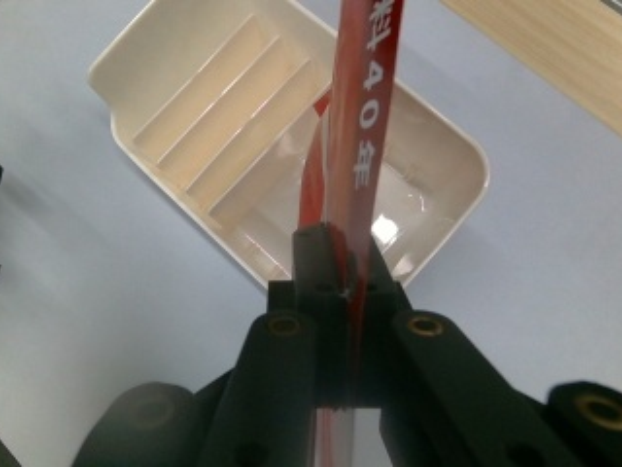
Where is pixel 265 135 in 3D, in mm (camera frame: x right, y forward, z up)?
(-33, 303, 71)

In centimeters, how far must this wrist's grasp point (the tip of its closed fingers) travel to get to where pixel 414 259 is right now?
17.3

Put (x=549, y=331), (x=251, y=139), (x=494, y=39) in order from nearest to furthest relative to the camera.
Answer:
(x=251, y=139), (x=549, y=331), (x=494, y=39)

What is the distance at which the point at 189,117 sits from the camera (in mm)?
303

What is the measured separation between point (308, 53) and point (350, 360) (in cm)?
25.4

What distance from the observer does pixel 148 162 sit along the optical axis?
0.296 metres

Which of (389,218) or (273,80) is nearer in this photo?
(273,80)

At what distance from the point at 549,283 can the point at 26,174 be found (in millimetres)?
438

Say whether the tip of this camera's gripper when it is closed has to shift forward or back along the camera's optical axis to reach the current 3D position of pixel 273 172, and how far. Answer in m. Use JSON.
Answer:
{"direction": "forward", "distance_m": 0.203}

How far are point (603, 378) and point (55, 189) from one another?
45.7cm

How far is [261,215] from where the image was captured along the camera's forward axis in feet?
1.097

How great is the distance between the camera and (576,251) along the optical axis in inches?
13.10

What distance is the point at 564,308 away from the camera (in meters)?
0.326

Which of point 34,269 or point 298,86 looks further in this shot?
point 34,269

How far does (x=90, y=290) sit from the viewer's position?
337 millimetres

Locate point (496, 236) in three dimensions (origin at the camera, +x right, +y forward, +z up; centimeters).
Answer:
(14.4, 33.5, -0.2)

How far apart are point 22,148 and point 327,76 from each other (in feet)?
0.896

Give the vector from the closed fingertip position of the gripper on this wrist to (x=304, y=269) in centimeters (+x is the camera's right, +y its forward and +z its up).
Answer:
(-0.5, -2.0, -0.1)

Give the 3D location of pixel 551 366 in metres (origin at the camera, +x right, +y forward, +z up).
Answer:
(0.176, 0.318, -0.098)

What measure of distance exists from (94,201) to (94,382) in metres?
0.147

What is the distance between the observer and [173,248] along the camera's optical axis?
33.7 cm

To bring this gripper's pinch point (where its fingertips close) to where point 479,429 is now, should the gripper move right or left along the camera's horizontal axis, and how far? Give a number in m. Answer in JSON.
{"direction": "right", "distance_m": 0.017}

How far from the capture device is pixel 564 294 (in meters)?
0.327

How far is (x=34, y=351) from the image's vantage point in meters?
0.334

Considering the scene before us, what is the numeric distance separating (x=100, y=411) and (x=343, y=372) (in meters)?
0.318

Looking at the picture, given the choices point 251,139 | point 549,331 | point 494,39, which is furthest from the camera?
point 494,39
